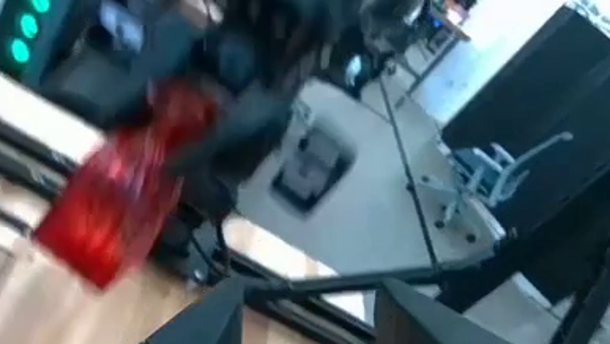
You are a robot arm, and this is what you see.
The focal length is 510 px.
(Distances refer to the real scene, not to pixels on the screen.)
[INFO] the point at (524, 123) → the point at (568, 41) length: 79.0 cm.
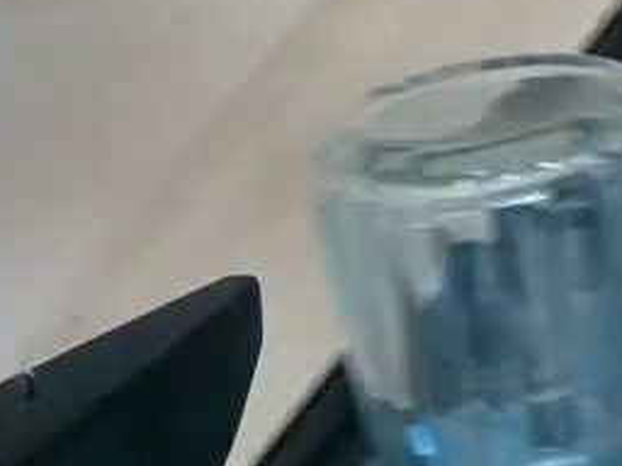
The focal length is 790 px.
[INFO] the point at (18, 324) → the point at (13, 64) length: 4.4 cm.
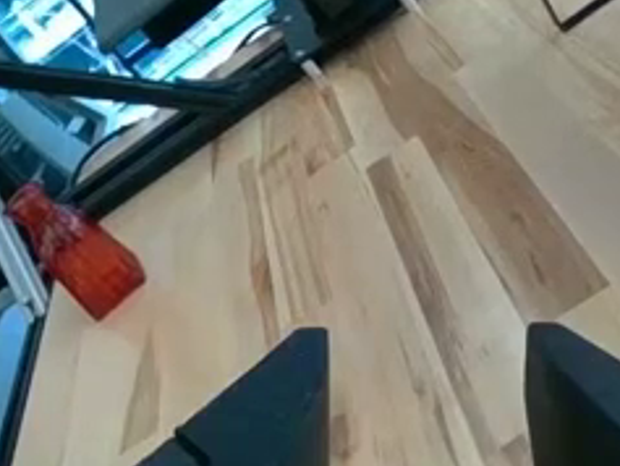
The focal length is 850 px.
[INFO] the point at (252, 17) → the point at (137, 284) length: 41.9 cm.
